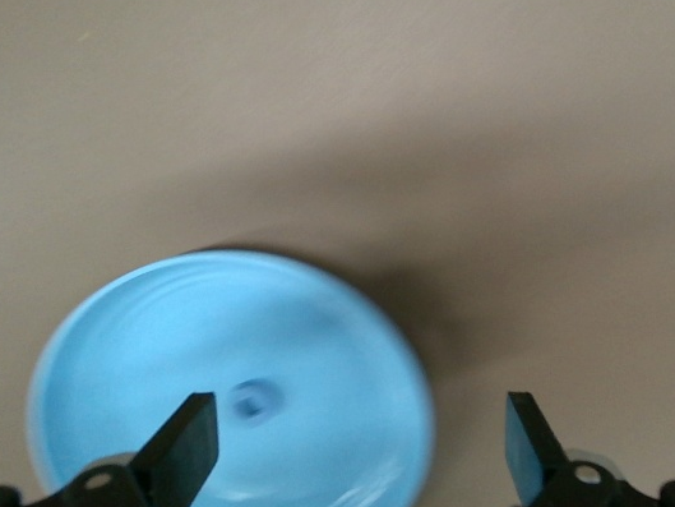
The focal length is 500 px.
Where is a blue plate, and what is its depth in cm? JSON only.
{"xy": [318, 383], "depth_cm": 26.2}
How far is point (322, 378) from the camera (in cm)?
26.2
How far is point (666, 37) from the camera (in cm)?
23.8
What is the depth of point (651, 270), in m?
0.264
